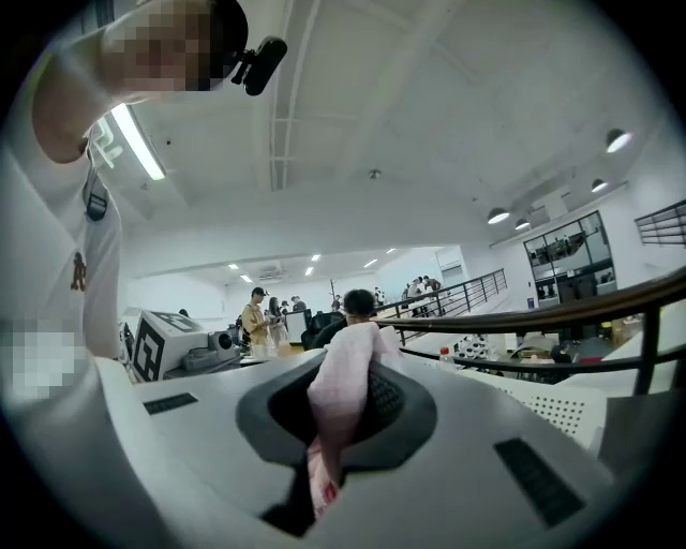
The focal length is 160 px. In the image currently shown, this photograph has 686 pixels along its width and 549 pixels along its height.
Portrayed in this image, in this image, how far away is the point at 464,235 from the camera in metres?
3.86

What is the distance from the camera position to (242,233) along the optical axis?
2.34 meters

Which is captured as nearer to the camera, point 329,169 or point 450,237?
point 329,169

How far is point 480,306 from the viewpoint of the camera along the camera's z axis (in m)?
3.60

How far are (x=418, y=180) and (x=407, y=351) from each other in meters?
3.39

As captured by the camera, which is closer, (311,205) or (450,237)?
(311,205)

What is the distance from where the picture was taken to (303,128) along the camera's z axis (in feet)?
5.54

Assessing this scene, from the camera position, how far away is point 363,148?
2.18 m

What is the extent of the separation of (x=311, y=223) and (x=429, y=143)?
2.44 meters

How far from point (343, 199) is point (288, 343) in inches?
104.95

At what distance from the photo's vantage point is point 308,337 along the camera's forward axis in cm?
133.4

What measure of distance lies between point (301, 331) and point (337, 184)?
268.9 cm

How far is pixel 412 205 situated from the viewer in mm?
3389

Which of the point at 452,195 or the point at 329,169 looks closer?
the point at 329,169

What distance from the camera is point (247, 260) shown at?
92.59 inches

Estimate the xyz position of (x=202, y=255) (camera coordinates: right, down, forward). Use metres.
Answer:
(-2.258, -0.253, 2.080)

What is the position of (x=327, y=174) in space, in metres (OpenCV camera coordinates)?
(-0.292, -1.758, 2.644)

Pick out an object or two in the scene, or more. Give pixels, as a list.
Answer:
- pink fabric (338, 413)
